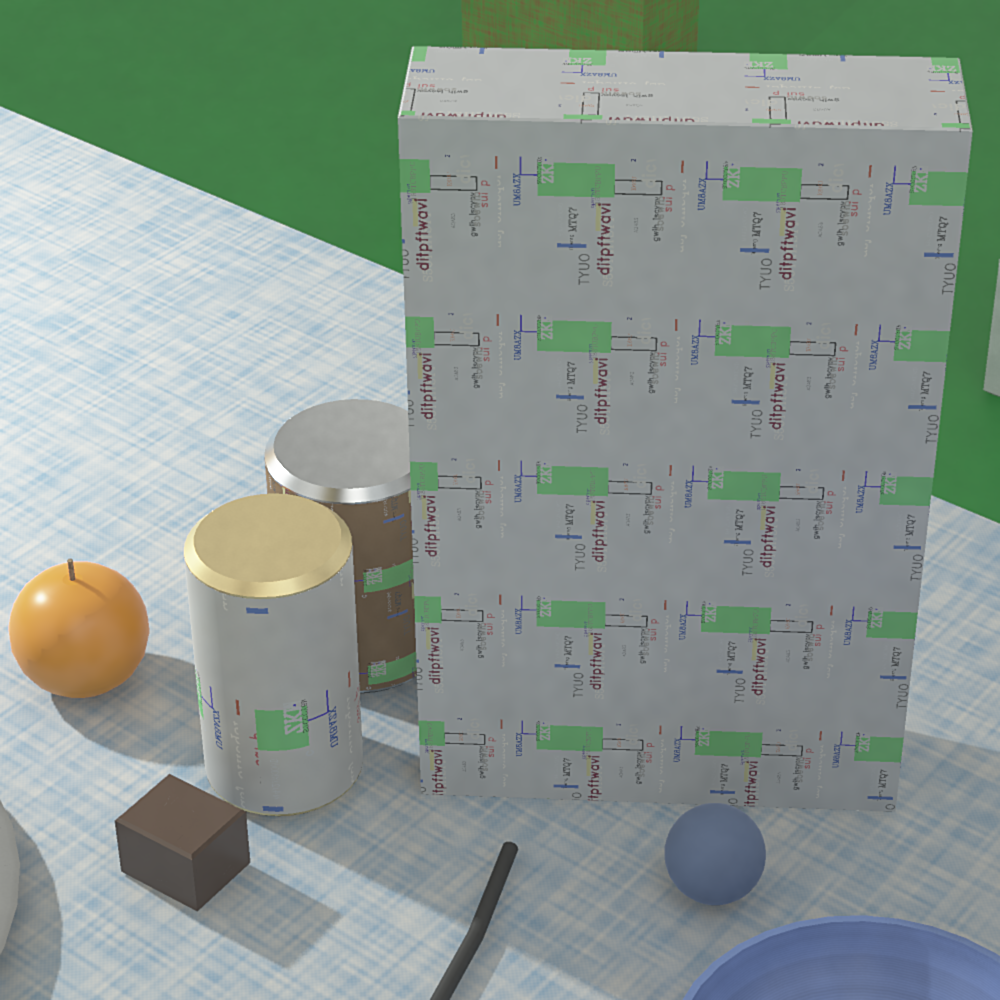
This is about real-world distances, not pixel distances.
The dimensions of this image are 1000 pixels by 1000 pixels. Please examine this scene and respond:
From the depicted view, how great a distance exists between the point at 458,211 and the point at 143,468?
0.399m

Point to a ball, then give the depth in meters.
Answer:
(715,854), 0.994 meters

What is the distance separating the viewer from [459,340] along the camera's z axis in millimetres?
938

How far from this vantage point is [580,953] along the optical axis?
0.998 meters

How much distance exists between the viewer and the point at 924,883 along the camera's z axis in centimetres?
102.7

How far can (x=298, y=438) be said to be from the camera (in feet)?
3.571

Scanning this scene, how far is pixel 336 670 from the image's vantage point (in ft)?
3.367

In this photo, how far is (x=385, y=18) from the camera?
3.075 metres

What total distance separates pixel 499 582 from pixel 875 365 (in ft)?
0.566

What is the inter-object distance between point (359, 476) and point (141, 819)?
167mm

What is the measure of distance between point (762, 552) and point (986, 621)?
214 millimetres

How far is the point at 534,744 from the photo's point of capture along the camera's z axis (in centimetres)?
105.1

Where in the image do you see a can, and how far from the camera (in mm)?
(275, 653), 1005 mm

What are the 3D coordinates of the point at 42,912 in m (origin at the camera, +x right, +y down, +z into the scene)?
(-0.180, 0.163, 1.018)

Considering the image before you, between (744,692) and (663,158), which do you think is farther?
(744,692)

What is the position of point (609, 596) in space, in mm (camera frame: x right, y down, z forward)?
(43, 37, 1003)

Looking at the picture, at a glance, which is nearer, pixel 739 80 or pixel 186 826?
pixel 739 80

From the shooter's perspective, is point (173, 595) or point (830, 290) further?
point (173, 595)

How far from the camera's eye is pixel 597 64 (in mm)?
916
